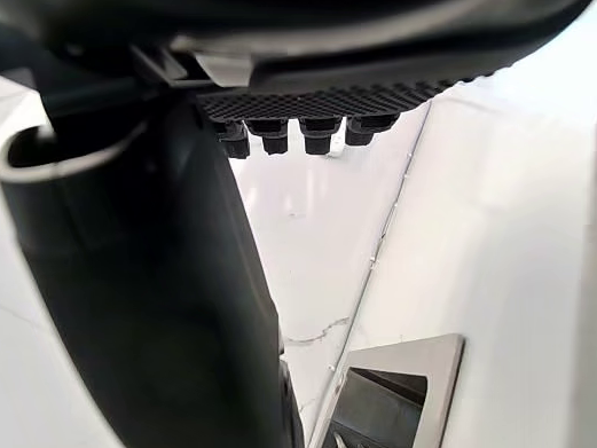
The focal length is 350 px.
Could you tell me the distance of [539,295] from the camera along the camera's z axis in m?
0.119

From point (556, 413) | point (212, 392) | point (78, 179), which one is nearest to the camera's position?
point (78, 179)

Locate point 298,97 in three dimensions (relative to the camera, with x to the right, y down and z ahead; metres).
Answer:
(0.000, -0.029, 0.080)

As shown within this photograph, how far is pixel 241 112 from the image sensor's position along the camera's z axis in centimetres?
8.3

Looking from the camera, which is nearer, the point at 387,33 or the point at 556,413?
the point at 387,33

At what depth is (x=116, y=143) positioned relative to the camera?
4.7cm

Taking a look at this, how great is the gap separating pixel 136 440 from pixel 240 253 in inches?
1.53

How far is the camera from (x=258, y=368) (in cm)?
7.3

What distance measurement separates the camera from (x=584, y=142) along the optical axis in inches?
5.03

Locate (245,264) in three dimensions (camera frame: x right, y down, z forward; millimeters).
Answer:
(-10, 8, 69)

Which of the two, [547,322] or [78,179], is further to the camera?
[547,322]

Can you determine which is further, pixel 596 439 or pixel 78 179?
pixel 596 439

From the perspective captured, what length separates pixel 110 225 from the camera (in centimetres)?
4.8

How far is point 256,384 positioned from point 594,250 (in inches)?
4.01

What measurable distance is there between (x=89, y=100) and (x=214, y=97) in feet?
0.069

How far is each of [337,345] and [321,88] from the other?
0.595 metres

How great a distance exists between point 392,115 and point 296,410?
3.53 inches

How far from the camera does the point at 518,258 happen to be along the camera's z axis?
14.3cm

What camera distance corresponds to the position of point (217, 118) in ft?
0.272

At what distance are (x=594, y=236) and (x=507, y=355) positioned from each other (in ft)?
0.158

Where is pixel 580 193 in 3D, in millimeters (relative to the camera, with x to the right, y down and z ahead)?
(95, -11, 119)

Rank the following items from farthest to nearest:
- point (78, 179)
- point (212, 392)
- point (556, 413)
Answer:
point (556, 413) > point (212, 392) > point (78, 179)

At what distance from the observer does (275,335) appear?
0.289 feet
